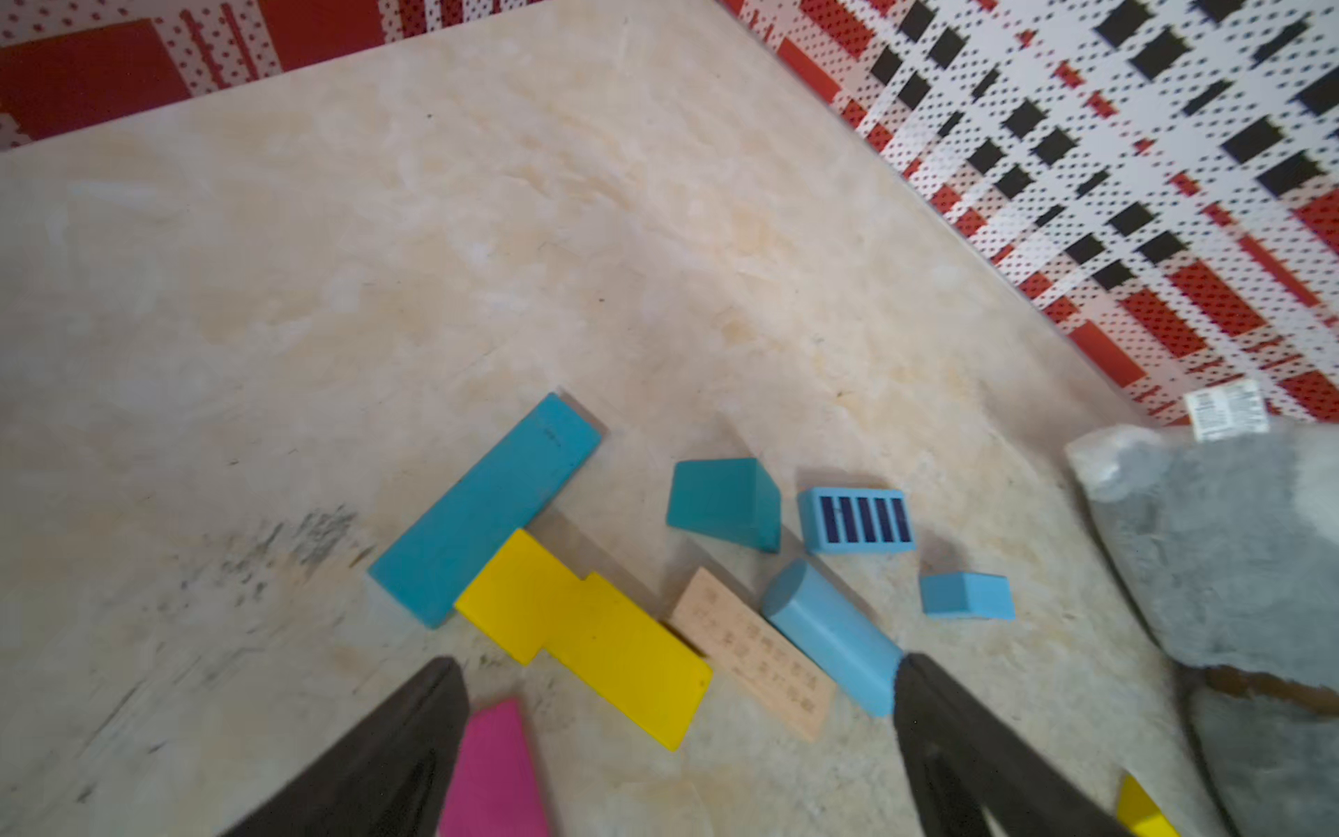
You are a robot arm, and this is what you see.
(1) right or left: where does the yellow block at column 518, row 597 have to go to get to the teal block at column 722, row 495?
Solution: Right.
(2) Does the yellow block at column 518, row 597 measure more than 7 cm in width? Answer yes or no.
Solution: No.
